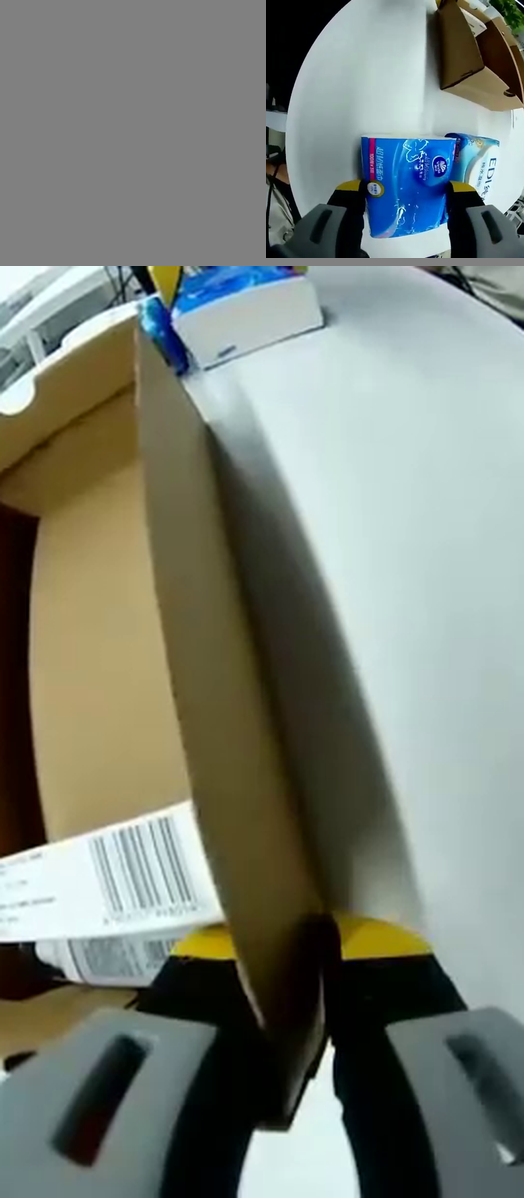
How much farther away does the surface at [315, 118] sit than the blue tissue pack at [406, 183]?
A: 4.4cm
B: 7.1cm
A
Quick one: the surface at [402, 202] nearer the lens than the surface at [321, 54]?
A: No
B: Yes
B
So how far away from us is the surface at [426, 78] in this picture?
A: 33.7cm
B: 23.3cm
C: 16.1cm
C
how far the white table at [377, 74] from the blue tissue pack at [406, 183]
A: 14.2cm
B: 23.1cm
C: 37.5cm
A
